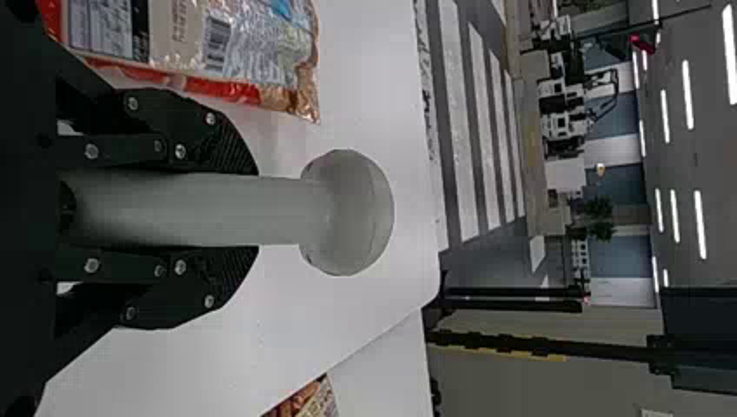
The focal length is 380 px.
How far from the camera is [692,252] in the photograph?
7552mm

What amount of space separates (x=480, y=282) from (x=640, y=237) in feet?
40.46

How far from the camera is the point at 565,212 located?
773.4 cm

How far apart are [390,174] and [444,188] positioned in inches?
96.50

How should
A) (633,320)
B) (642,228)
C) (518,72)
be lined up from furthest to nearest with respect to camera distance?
(642,228) > (518,72) > (633,320)

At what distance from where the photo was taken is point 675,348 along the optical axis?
1.17 meters

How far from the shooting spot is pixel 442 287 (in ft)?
8.78

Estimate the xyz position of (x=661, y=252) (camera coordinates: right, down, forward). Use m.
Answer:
(8.424, 1.352, 10.987)

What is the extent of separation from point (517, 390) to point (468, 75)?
9.603 ft

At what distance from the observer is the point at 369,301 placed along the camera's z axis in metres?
0.46

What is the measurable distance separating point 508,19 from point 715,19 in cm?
277.5

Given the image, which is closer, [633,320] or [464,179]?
[633,320]

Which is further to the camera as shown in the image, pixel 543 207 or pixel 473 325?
pixel 543 207

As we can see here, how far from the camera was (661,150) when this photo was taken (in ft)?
31.84

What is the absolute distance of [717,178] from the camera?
19.045ft

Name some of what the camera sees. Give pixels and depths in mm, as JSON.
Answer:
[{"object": "barcode", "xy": [218, 39], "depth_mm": 240}]

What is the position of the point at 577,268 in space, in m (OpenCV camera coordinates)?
(7.475, 2.267, 13.801)

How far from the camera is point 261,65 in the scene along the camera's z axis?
0.918 ft
